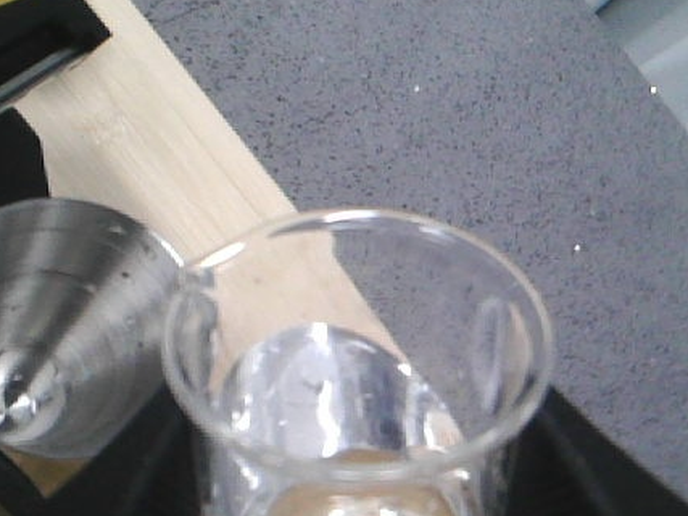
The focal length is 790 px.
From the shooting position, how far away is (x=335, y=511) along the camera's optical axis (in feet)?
0.33

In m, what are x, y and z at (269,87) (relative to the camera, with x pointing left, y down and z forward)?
(0.035, -0.079, 0.365)

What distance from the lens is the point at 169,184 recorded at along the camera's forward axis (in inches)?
11.88

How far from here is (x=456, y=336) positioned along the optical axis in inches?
4.97

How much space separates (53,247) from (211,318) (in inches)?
1.78

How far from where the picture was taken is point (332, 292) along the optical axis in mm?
129

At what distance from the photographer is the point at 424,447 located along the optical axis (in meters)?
0.14

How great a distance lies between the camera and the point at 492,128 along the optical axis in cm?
43.7

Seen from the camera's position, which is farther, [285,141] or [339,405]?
[285,141]

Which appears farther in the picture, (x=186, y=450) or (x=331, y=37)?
(x=331, y=37)

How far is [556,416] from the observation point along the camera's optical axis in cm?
10.1

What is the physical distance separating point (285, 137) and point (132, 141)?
0.08 meters

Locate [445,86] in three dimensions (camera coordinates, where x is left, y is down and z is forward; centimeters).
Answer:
(-5.6, -9.4, 42.9)

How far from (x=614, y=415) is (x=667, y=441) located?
0.04 metres

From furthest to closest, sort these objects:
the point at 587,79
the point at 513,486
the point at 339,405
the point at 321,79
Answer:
1. the point at 587,79
2. the point at 321,79
3. the point at 339,405
4. the point at 513,486

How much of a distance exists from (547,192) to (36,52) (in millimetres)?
312

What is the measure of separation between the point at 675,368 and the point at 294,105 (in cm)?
26.1

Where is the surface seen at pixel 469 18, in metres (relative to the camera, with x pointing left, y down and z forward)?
(-0.074, -0.141, 0.460)

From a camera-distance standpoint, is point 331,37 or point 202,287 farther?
point 331,37

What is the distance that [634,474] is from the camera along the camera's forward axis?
0.09 m

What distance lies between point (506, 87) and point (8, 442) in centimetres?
37.8

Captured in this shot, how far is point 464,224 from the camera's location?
401 millimetres

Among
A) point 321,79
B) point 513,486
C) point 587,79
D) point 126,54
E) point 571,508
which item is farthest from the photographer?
point 587,79
